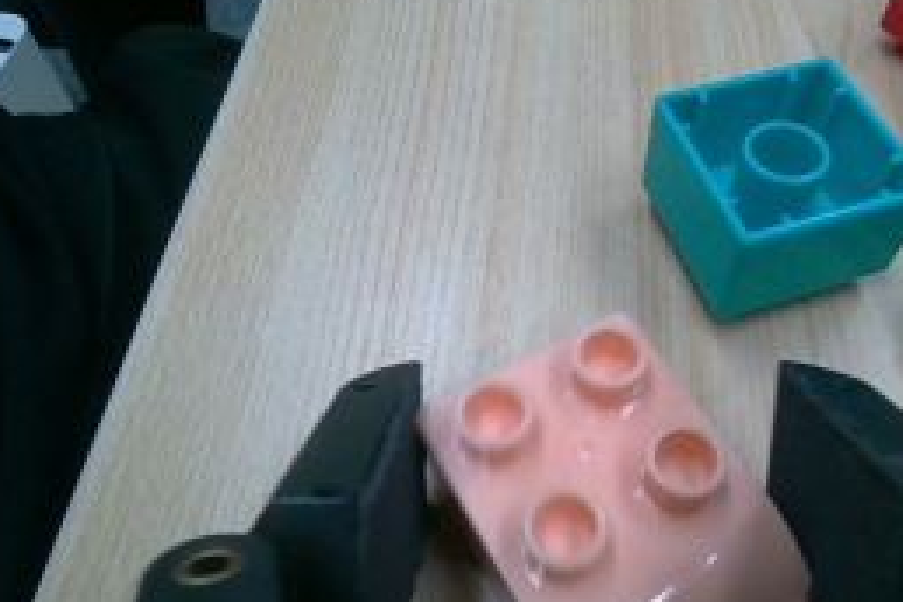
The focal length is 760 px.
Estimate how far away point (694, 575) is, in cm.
8.6
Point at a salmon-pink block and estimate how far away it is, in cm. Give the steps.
Pixel: (631, 530)
Edges: (513, 597), (750, 476)
Apparent span = √((750 - 513)² + (597 - 476)²) = 266 px
True span ≈ 2.9 cm
Distance = focal length · true span / apparent span = 760 · 2.9 / 266 = 8.3 cm
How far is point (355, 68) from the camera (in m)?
0.157
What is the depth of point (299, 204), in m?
0.138
